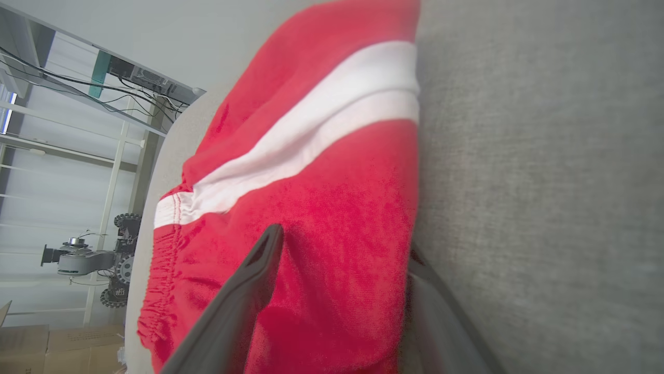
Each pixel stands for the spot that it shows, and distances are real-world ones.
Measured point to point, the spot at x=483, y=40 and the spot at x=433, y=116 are 3 centimetres apart.
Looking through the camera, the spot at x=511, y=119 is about 7 centimetres away.
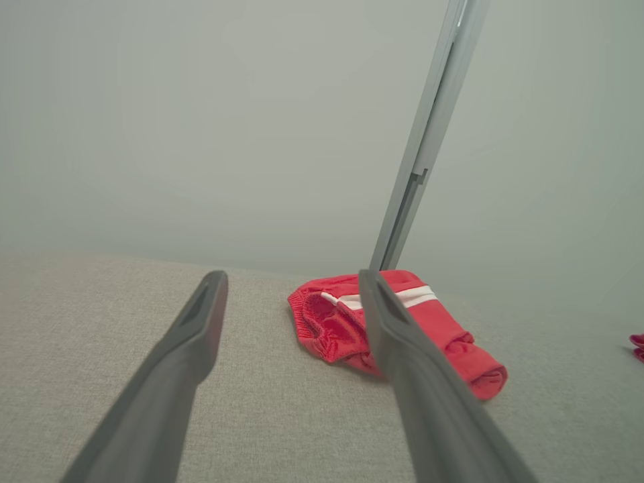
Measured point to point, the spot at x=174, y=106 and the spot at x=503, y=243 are 78 centimetres apart.
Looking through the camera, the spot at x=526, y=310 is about 50 centimetres away.
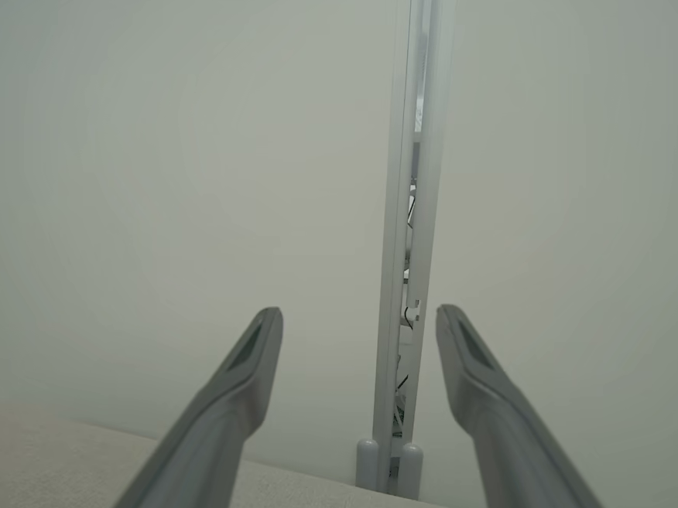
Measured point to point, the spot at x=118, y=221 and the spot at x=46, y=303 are 25 centimetres apart.
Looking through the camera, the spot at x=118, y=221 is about 69 centimetres away.
